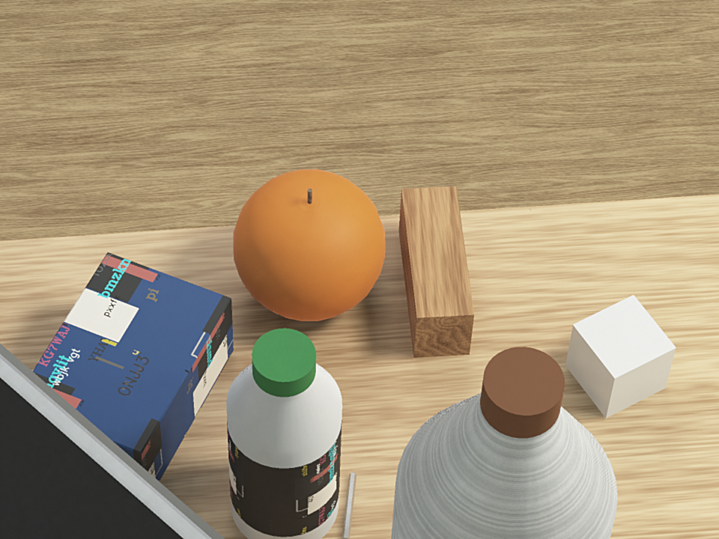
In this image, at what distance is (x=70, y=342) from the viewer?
3.608 feet

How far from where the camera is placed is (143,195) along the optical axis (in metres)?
2.282

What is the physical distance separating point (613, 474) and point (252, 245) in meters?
0.333

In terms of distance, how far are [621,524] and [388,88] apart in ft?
4.343

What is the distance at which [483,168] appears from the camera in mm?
2317

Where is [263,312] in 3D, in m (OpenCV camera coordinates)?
(-0.053, 0.024, 1.176)

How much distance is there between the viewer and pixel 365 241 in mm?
1128

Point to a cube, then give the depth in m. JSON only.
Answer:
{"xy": [619, 355], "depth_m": 1.118}

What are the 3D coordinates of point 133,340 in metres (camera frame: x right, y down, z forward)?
(-0.116, 0.037, 1.101)

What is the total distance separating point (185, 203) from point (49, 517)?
4.398 ft

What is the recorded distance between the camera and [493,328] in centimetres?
117.3

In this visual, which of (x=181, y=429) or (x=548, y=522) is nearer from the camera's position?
(x=548, y=522)

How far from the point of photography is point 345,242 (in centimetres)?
112.1

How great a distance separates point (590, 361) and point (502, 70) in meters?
1.301

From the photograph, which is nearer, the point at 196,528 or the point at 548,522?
the point at 548,522

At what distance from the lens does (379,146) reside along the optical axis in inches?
91.77

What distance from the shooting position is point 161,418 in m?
1.075

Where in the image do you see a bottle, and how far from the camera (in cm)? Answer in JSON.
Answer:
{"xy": [284, 441], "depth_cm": 100.8}
